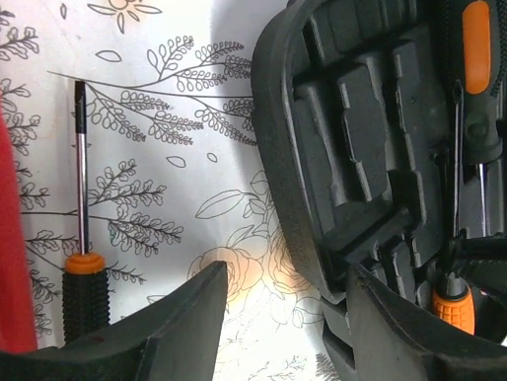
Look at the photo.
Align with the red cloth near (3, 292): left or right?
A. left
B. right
A
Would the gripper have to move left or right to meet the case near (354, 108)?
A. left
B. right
B
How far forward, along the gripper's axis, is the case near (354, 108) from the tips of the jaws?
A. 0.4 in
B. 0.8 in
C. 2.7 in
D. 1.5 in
D
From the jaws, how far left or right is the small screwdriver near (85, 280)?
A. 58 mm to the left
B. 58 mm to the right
A
